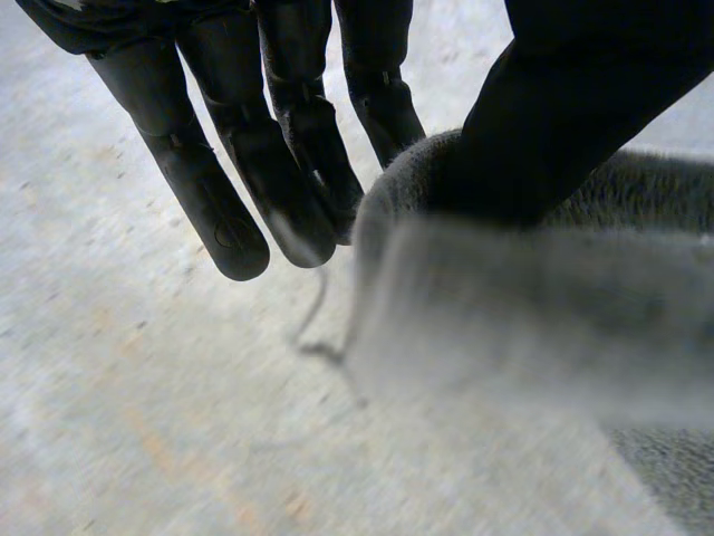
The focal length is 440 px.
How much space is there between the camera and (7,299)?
0.63 meters

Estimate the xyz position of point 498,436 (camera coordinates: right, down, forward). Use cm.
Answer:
(20.0, 23.5, 62.2)

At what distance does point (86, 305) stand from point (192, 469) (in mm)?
286

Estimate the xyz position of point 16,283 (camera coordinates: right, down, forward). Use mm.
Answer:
(-507, 17, 644)

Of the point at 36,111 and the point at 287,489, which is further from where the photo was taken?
the point at 36,111

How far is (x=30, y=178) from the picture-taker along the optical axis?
2.322 feet

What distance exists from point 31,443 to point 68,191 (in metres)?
0.38

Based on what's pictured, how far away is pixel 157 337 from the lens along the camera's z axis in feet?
2.08

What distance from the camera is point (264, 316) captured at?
658 mm

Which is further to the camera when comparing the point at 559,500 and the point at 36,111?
the point at 36,111

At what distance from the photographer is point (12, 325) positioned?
621 millimetres

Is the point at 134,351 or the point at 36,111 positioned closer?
the point at 134,351

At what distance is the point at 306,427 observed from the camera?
0.61 meters

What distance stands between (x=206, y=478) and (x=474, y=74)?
2.793 ft

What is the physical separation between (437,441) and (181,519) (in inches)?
13.84

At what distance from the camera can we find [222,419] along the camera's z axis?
601 mm

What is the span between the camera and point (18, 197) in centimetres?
69.3
